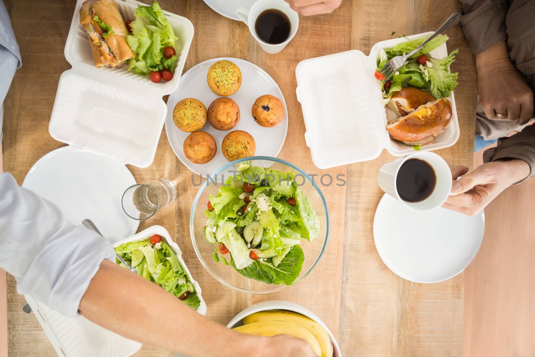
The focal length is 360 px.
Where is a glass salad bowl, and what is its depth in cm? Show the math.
Position in the image: (261, 206)
Edge pixels: (191, 241), (327, 209)
Size in pixels = sqrt((327 - 191)^2 + (241 - 209)^2) = 140 px
Actual size: about 23.2 cm
Distance = focal length * actual size / size in pixels = 360 * 23.2 / 140 = 59.7 cm
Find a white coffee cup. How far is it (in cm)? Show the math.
Position in the image: (440, 185)
Edge pixels: (377, 175), (451, 185)
Size in pixels = sqrt((451 - 377)^2 + (185 - 175)^2) = 75 px
Actual size: about 12.1 cm
Distance = focal length * actual size / size in pixels = 360 * 12.1 / 75 = 58.1 cm
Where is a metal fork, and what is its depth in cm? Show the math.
Position in the image: (403, 59)
Edge pixels: (382, 80), (459, 14)
Size in pixels = sqrt((459 - 382)^2 + (80 - 14)^2) = 101 px
Actual size: about 17.4 cm
Distance = focal length * actual size / size in pixels = 360 * 17.4 / 101 = 62.0 cm
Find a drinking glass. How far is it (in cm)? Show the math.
Position in the image: (147, 198)
Edge pixels: (122, 208), (175, 187)
Size in pixels = sqrt((175 - 122)^2 + (208 - 187)^2) = 57 px
Actual size: about 10.4 cm
Distance = focal length * actual size / size in pixels = 360 * 10.4 / 57 = 65.7 cm
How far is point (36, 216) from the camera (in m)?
0.479
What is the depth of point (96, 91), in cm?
64.3
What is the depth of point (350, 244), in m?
0.689
